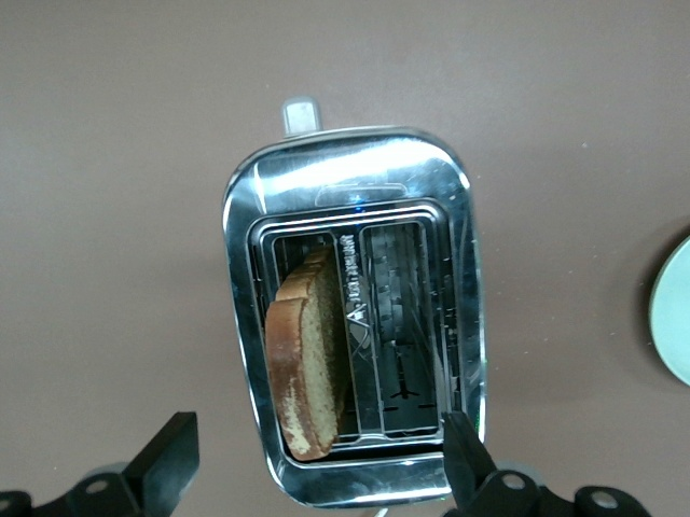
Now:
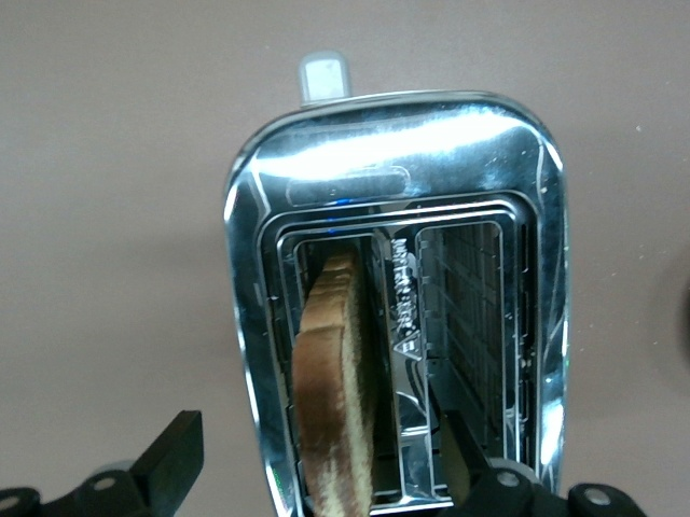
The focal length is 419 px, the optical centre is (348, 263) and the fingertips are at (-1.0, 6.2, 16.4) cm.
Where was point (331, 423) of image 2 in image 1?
[291, 361]
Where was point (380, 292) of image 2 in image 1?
[338, 276]
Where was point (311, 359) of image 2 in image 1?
[278, 318]
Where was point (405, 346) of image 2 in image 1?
[356, 315]
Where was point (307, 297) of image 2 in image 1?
[284, 280]
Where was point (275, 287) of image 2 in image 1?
[259, 271]
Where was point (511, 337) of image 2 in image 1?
[436, 310]
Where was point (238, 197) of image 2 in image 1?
[232, 205]
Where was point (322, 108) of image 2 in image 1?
[290, 142]
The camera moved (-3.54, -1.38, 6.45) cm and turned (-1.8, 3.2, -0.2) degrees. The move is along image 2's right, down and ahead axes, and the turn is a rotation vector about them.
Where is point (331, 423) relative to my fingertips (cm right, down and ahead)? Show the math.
In image 1: (291, 361)
Lens distortion: small
Corrected for the turn = (291, 361) rotated by (1.8, -3.2, 0.2) degrees = (267, 348)
Shift in y = 348 - 423 = -75 px
Pixels from centre = 348 - 263 = 85 px
Depth = (focal length * move down - pixels from centre * move ahead) / shift = (419 * (-1.38) - 85 * 6.45) / (-75) = (-578.22 - 548.25) / (-75) = -1126.47 / (-75) = 15.0 cm
Right of the camera = (x - centre x) * depth / focal length = (331 - 348) * 15.0 / 419 = -0.6 cm
Down from the camera = (y - centre y) * depth / focal length = (423 - 263) * 15.0 / 419 = 5.7 cm
Offset = (right, down, depth) - fingertips = (-0.6, 5.7, 15.0) - (-1.0, 6.2, 16.4) = (0.4, -0.5, -1.4) cm
Between the fingers? yes
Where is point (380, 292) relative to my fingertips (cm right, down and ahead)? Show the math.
In image 1: (338, 276)
Lens distortion: small
Corrected for the turn = (338, 276) rotated by (1.8, -3.2, 0.2) degrees = (315, 263)
Shift in x = 315 - 380 = -65 px
Pixels from centre = 315 - 348 = -33 px
Depth = (focal length * move right - pixels from centre * move ahead) / shift = (419 * (-3.54) - (-33) * 6.45) / (-65) = (-1483.26 - (-212.85)) / (-65) = -1270.41 / (-65) = 19.5 cm
Right of the camera = (x - centre x) * depth / focal length = (380 - 348) * 19.5 / 419 = 1.5 cm
Down from the camera = (y - centre y) * depth / focal length = (292 - 263) * 19.5 / 419 = 1.3 cm
Offset = (right, down, depth) - fingertips = (1.5, 1.3, 19.5) - (-1.0, 6.2, 16.4) = (2.5, -4.9, 3.1) cm
Between the fingers? no
